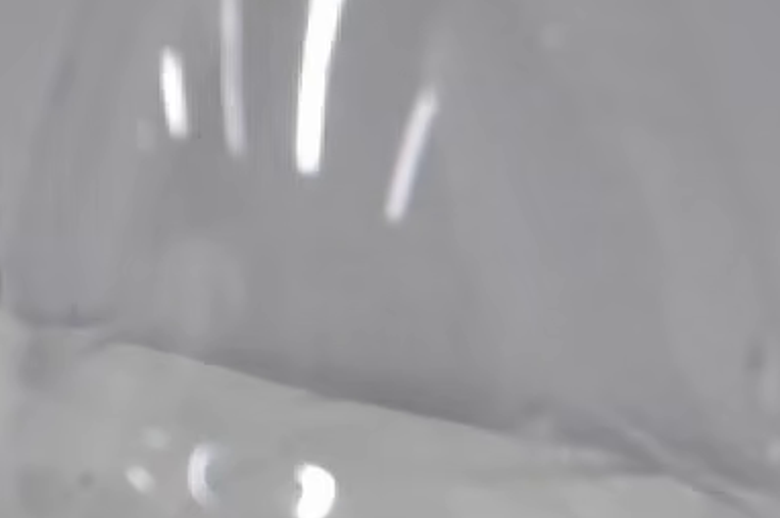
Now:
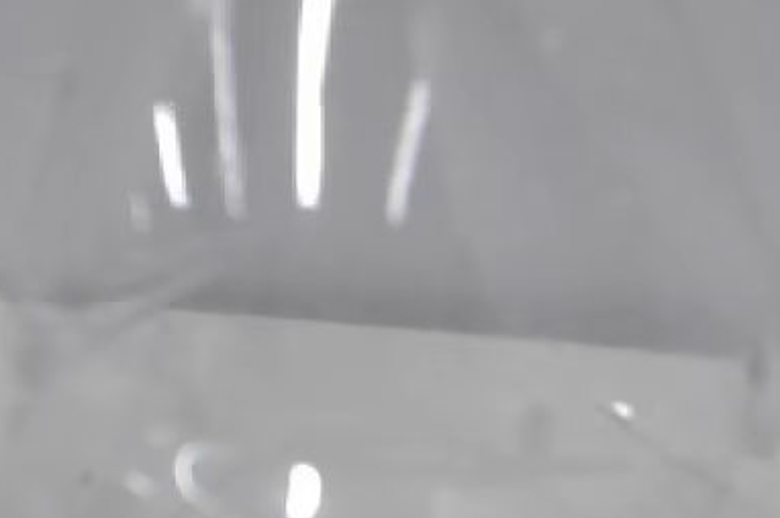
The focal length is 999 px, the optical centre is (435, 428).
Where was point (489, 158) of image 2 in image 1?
[605, 293]
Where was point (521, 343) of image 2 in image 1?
[611, 473]
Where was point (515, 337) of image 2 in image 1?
[605, 466]
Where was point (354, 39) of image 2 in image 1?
[488, 164]
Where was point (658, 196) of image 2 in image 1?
[770, 354]
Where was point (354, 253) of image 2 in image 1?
[455, 362]
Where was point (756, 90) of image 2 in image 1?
out of view
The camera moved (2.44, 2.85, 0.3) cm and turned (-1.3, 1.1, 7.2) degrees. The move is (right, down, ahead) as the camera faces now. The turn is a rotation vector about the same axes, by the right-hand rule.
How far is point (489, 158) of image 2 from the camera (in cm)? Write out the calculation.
In image 1: (605, 293)
Lens distortion: small
Without the rotation = (605, 293) rotated by (1.3, -1.1, -7.2) degrees = (566, 251)
Shift in y = 251 − 158 = 93 px
Pixels from centre = 251 − 428 = -177 px
Depth = (focal length × move down − pixels from centre × move ahead) / shift = (999 × 2.85 − (-177) × 0.3) / 93 = (2847.15 − (-53.1)) / 93 = 2900.25 / 93 = 31.2 cm
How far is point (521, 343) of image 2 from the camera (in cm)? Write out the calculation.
In image 1: (611, 473)
Lens distortion: small
Without the rotation = (611, 473) rotated by (1.3, -1.1, -7.2) degrees = (594, 429)
Shift in y = 429 − 343 = 86 px
Pixels from centre = 429 − 428 = 1 px
Depth = (focal length × move down − pixels from centre × move ahead) / shift = (999 × 2.85 − 1 × 0.3) / 86 = (2847.15 − 0.3) / 86 = 2846.85 / 86 = 33.1 cm
